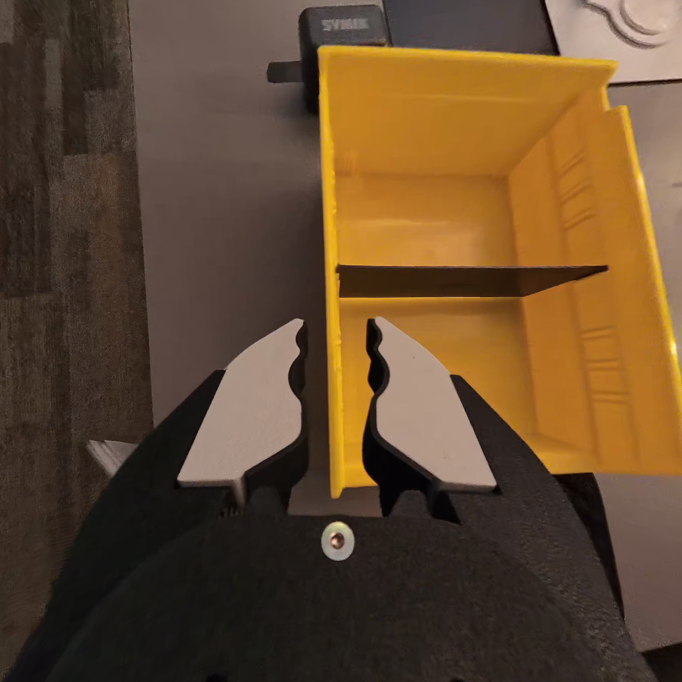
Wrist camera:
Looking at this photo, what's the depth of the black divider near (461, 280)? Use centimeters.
22.4 centimetres
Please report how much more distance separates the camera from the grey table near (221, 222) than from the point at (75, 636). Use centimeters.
23.1 centimetres
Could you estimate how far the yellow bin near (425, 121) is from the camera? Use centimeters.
23.7 centimetres
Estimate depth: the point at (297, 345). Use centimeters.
10.6 centimetres
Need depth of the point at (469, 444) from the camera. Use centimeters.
7.1 centimetres
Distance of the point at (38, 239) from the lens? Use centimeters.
98.3 centimetres
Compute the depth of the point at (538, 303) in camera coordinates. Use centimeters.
26.2 centimetres
